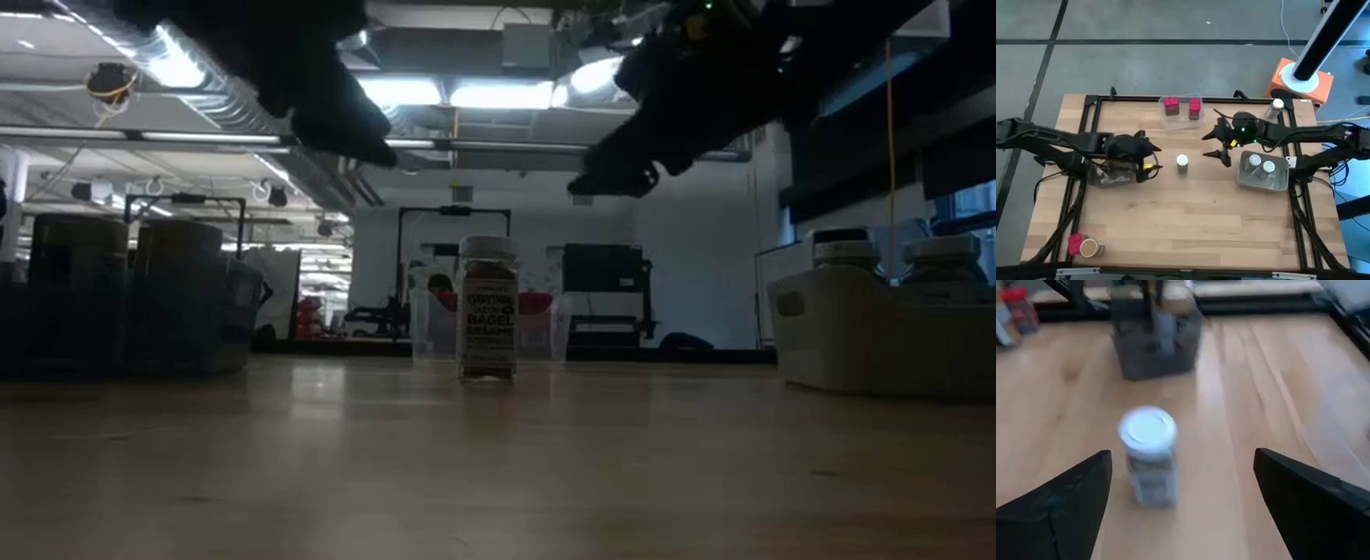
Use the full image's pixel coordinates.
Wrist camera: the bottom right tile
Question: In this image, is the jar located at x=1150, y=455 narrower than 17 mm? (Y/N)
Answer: N

